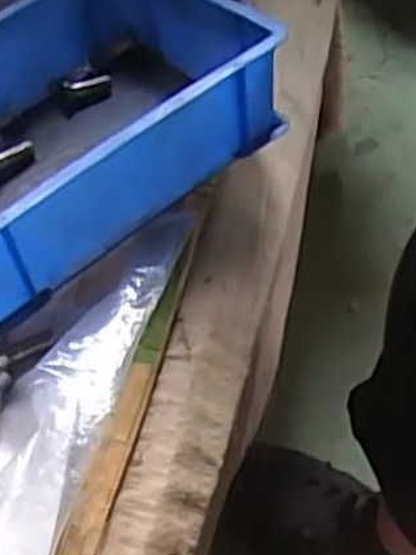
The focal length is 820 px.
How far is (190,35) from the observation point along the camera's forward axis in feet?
1.823

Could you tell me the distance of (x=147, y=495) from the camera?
424mm

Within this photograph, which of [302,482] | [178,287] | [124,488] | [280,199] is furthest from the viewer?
[302,482]

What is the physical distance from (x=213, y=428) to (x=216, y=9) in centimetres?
25.8

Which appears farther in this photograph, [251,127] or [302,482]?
[302,482]

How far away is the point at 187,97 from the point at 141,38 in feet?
0.523

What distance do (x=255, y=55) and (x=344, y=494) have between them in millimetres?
363

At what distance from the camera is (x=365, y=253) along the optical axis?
88.0cm

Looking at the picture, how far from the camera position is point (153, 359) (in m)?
0.462

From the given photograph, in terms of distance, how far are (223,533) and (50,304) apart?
292 millimetres

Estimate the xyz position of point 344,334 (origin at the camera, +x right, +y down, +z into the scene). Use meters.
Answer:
(0.136, 0.057, 0.820)

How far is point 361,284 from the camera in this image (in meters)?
0.856

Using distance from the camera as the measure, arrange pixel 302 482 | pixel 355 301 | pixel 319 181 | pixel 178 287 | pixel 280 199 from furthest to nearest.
pixel 319 181, pixel 355 301, pixel 302 482, pixel 280 199, pixel 178 287

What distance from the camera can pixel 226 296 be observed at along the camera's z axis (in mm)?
506

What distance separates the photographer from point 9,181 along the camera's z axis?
53.2 centimetres

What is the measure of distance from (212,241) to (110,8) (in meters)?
0.194

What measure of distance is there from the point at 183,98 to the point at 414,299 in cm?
17.0

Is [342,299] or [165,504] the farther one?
[342,299]

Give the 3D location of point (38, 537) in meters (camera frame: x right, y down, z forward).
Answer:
(-0.080, 0.123, 0.380)

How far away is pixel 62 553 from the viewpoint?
395 mm

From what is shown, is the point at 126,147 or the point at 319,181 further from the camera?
the point at 319,181

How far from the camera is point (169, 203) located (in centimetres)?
50.2

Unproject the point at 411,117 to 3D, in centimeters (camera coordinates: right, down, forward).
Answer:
(23.4, -18.5, 96.2)
